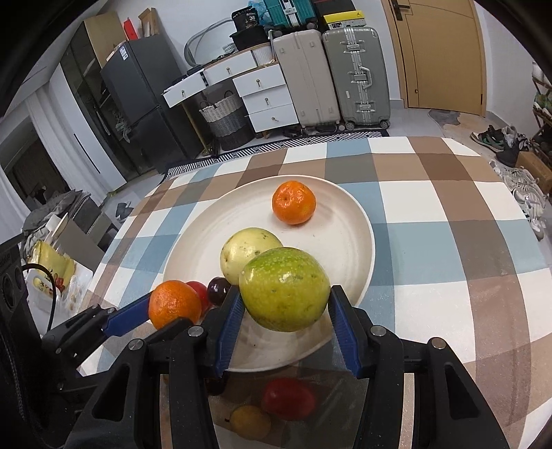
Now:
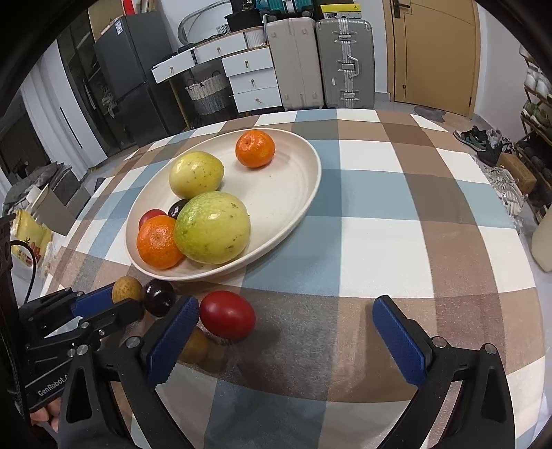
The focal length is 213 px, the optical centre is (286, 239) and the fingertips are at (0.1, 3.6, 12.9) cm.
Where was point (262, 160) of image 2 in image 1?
[303, 217]
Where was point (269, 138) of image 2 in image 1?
[309, 192]
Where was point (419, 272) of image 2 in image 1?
[465, 338]
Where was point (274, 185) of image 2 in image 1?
[320, 248]
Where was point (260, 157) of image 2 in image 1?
[302, 215]
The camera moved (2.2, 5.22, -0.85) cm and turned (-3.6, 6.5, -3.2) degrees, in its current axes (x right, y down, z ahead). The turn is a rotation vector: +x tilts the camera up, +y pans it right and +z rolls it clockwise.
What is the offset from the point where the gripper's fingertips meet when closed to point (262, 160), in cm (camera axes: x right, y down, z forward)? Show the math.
In image 1: (303, 217)
Lens distortion: too large to triangulate
Depth by eye ~ 22.4 cm
Right of the camera ~ -2.7 cm
Down from the camera ~ -8.7 cm
From the fingertips = (right, down, depth) - fingertips = (-2.7, -8.7, 22.4) - (0.1, 3.6, 12.9) = (-2.8, -12.3, 9.5) cm
Is that point where the fingertips would close? no
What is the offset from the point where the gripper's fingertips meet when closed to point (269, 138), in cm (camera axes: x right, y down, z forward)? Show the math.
In image 1: (309, 192)
Lens distortion: too large to triangulate
Depth by eye ~ 22.0 cm
Right of the camera ~ -1.9 cm
Down from the camera ~ -11.4 cm
From the fingertips = (right, down, depth) - fingertips = (-1.9, -11.4, 22.0) - (0.1, 3.6, 12.9) = (-2.0, -15.0, 9.1) cm
Is that point where the fingertips would close? no
